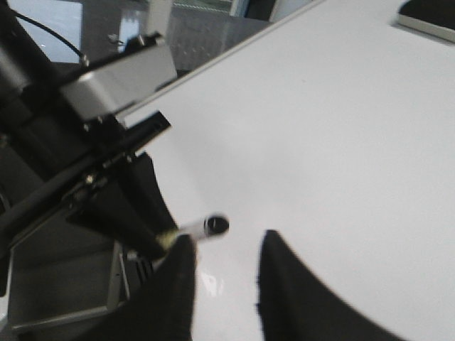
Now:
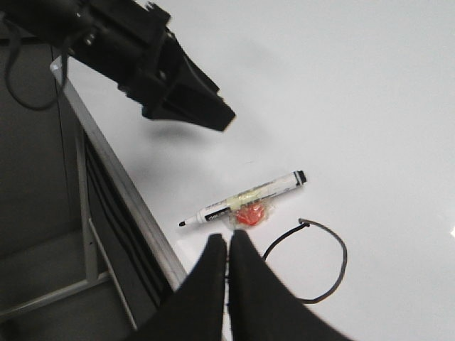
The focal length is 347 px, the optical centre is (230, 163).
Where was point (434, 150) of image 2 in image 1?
out of view
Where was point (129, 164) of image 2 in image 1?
hidden
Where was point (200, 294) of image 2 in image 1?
on the gripper
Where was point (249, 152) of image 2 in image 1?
hidden
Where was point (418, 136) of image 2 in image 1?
out of view
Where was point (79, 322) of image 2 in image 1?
out of view
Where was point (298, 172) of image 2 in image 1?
hidden
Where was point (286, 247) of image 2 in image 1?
out of view
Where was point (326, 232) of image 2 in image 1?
out of view
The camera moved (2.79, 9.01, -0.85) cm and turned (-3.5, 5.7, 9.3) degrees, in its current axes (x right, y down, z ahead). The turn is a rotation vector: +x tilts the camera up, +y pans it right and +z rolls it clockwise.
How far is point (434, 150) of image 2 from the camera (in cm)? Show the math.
Same point in image 1: out of view, so can't triangulate
Depth ≈ 32.3 cm
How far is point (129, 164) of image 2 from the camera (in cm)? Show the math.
Same point in image 1: hidden, so can't triangulate
Depth ≈ 45.7 cm
